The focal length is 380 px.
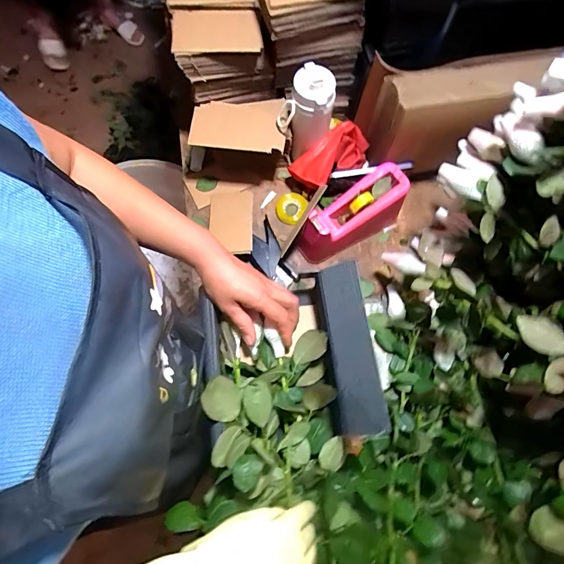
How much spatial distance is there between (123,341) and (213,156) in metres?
0.55

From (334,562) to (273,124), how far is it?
26.56 inches

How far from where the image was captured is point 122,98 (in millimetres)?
1850

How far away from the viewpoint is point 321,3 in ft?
1.75

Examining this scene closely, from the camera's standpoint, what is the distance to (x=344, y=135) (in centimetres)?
67.5

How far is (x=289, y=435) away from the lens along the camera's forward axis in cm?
49.8

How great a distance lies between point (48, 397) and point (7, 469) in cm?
4.1

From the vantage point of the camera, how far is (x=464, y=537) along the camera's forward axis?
0.55 m

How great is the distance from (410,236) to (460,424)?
1.117ft

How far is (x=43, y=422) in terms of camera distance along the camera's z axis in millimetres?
222

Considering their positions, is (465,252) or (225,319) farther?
(465,252)

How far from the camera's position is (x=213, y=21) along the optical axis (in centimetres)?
66.6

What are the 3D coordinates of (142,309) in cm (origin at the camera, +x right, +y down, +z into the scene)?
(-11.2, 2.2, 30.4)

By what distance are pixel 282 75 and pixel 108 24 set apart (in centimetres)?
211.0

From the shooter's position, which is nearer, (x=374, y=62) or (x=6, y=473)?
(x=6, y=473)

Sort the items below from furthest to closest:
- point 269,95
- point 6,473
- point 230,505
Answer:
point 269,95, point 230,505, point 6,473

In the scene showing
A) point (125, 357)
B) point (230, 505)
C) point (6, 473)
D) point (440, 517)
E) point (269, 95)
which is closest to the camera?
point (6, 473)

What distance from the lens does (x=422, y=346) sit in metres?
0.64

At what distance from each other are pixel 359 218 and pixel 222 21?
414mm

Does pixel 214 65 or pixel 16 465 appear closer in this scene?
pixel 16 465

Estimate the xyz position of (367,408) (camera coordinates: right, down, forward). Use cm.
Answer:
(10.3, 15.3, 45.4)

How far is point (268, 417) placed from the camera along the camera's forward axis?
0.48 meters

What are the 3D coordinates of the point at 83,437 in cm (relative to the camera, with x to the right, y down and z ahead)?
(-12.6, 9.9, 24.0)
